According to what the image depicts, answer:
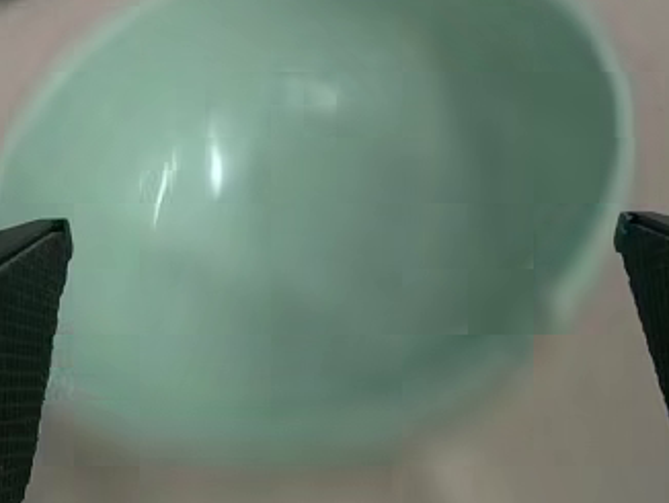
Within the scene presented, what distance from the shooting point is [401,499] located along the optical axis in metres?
0.174

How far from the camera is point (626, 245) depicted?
105 mm

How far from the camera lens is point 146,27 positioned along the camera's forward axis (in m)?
0.217

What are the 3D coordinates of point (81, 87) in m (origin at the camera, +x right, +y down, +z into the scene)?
(-0.068, -0.044, 0.211)

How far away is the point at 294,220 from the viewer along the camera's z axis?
21.9 centimetres

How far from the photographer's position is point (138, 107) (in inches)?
8.70

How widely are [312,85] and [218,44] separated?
0.096 feet

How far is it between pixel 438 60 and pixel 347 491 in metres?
0.107

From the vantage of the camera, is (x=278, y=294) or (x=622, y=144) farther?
(x=278, y=294)

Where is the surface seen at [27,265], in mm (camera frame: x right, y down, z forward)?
(-32, 2, 84)

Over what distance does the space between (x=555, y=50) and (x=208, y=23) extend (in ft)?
0.326

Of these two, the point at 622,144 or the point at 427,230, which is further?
the point at 427,230

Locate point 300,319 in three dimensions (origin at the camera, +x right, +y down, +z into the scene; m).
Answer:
(-0.008, 0.016, 0.199)

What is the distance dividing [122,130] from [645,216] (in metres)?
0.155

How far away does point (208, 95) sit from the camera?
22.9cm

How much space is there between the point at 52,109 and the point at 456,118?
0.105m

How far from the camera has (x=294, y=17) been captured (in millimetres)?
221

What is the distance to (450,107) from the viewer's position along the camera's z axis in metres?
0.208

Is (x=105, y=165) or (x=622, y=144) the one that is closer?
(x=622, y=144)

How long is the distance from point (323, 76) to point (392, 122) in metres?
0.025

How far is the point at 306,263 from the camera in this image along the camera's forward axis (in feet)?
0.688
